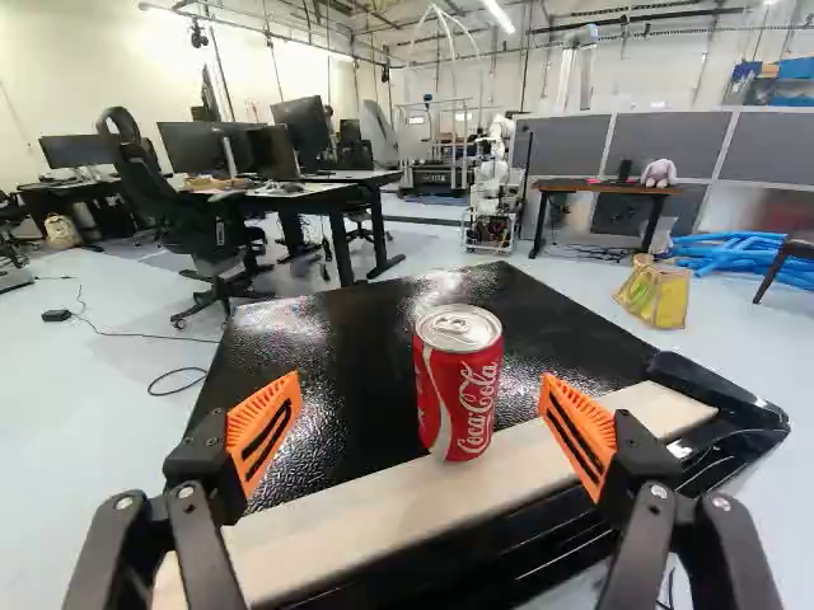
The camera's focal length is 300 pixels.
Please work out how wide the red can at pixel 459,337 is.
5.2 cm

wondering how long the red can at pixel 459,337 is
11.0 cm

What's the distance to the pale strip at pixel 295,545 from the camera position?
18.4 cm

